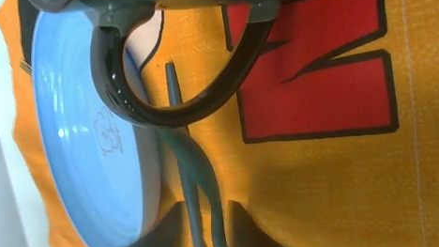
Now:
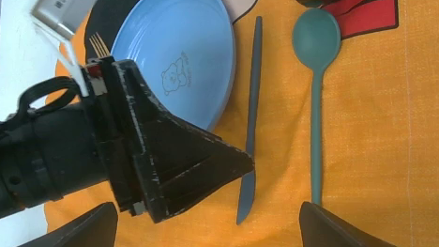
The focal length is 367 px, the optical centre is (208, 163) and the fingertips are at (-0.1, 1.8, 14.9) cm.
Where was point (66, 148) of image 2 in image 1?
out of view
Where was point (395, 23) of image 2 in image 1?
[390, 122]
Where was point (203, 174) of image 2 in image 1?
out of view
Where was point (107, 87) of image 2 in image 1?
out of view
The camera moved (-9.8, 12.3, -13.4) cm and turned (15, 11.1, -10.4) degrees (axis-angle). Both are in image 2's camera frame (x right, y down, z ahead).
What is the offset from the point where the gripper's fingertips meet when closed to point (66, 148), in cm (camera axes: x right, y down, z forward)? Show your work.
Same point in image 1: out of view, so can't triangulate
Estimated depth ≈ 22.1 cm
Right of the camera = (x - centre x) × depth / focal length = (66 - 208) × 22.1 / 367 = -8.6 cm
Down from the camera = (y - centre y) × depth / focal length = (148 - 163) × 22.1 / 367 = -0.9 cm
Offset = (right, down, depth) - fingertips = (-8.6, -0.9, 22.1) - (-0.1, 1.8, 14.9) = (-8.5, -2.7, 7.2) cm
If I closed now, would that point be between the fingertips? no
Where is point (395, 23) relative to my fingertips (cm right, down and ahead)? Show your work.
Same point in image 1: (390, 122)
Lens distortion: small
Corrected for the turn = (390, 122) rotated by (-15, -11.1, 10.4) degrees = (306, 244)
Parallax in y = 244 - 23 = 221 px
Pixels from centre = 244 - 163 = 81 px
Depth = (focal length × move down - pixels from centre × move ahead) / parallax = (367 × 12.3 - 81 × (-13.4)) / 221 = (4514.1 - (-1085.4)) / 221 = 5599.5 / 221 = 25.3 cm
Right of the camera = (x - centre x) × depth / focal length = (395 - 208) × 25.3 / 367 = 12.9 cm
Down from the camera = (y - centre y) × depth / focal length = (23 - 163) × 25.3 / 367 = -9.7 cm
Offset = (right, down, depth) - fingertips = (12.9, -9.7, 25.3) - (-0.1, 1.8, 14.9) = (13.0, -11.5, 10.4) cm
If I closed now, would that point be between the fingertips? no
